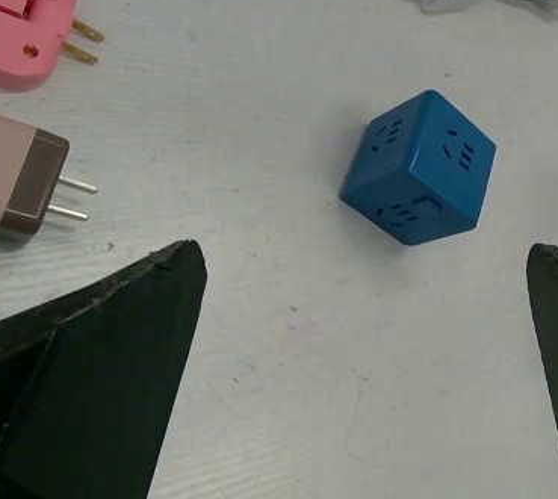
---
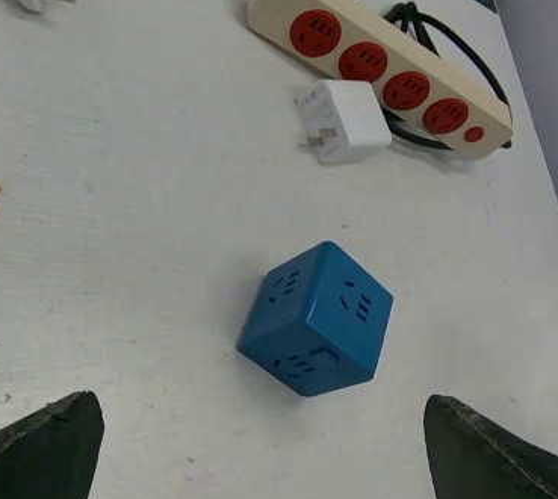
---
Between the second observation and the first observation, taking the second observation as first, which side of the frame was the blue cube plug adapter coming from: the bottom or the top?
The bottom.
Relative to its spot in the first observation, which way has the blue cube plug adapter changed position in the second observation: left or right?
Left.
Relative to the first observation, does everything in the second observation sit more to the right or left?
Left.
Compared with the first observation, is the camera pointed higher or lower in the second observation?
Higher.
